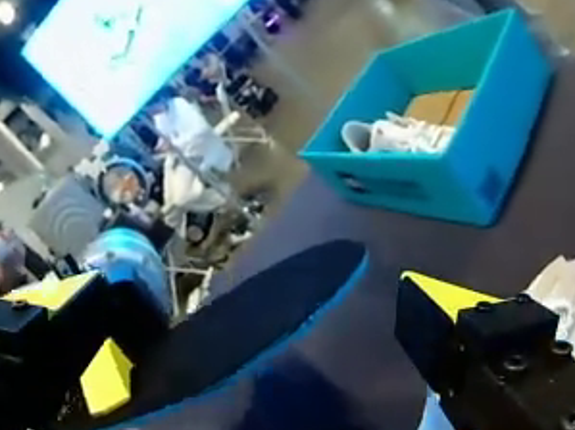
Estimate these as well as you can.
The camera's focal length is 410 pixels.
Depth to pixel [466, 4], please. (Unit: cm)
~115 centimeters
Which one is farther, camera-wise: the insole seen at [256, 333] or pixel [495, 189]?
pixel [495, 189]
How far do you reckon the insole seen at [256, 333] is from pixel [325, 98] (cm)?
~370 centimeters
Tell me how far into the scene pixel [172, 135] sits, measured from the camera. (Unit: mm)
~2605 millimeters
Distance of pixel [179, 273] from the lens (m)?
~3.04 meters
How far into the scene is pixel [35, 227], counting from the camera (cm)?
~285 centimeters
